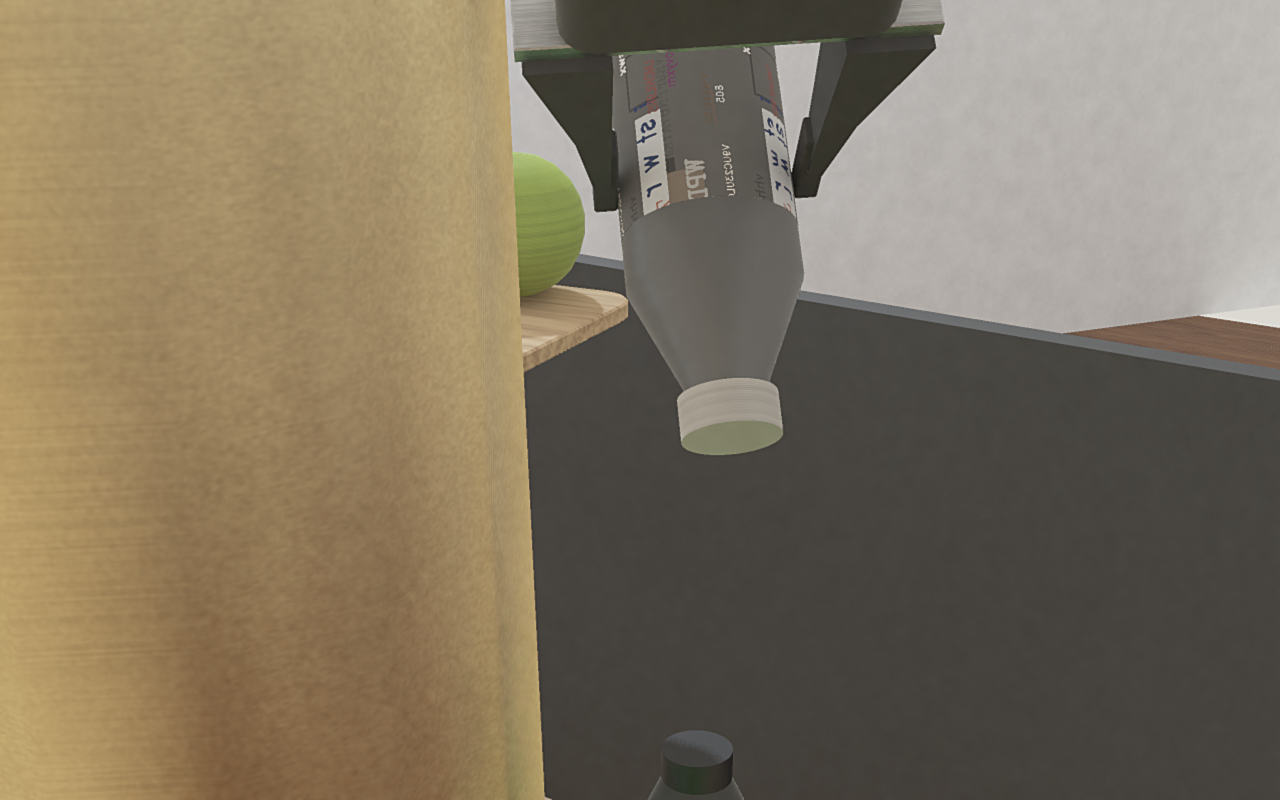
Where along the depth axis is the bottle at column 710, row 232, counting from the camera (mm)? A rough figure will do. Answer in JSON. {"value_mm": 468}
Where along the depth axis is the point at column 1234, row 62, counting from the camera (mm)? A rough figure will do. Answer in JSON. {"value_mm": 4652}
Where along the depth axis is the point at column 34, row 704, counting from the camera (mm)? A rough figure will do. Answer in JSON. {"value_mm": 165}
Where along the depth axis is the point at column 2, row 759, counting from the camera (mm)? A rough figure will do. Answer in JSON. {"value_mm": 169}
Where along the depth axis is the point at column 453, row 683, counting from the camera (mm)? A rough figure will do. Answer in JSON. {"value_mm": 185}
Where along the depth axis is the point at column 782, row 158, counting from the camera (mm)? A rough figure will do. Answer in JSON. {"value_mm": 491}
